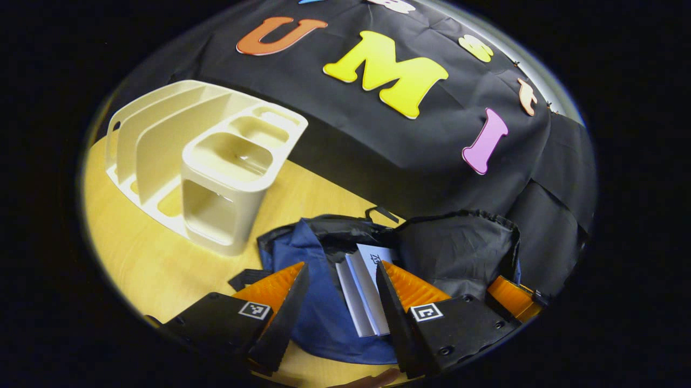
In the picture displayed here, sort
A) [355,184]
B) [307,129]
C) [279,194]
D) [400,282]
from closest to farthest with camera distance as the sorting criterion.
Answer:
1. [400,282]
2. [279,194]
3. [307,129]
4. [355,184]

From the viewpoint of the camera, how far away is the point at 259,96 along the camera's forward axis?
38.4cm

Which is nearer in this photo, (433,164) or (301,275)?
(301,275)

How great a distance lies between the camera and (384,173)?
0.531 metres

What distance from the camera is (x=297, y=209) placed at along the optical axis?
370 mm

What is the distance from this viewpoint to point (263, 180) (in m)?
0.136

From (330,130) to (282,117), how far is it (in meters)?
0.240

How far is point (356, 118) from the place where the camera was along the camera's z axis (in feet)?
1.484

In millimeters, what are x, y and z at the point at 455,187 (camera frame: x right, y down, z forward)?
(405, -35, 528)

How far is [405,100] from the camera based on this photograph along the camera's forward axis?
0.424 m

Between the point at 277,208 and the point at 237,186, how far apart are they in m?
0.232

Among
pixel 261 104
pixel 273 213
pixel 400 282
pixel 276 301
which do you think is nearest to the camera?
pixel 276 301

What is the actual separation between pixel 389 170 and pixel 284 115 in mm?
375

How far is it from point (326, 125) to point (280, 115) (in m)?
0.235

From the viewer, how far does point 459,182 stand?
0.515 metres

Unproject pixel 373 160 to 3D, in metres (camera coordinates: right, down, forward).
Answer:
(0.089, -0.124, 0.510)

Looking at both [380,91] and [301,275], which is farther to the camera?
[380,91]

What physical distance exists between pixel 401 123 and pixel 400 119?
0.016m

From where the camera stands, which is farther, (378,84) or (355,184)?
(355,184)

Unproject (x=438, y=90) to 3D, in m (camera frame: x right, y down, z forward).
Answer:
(0.306, -0.395, 0.392)

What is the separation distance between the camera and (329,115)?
0.442 meters

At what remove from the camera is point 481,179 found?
0.487m

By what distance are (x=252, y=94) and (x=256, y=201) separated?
18.81 inches
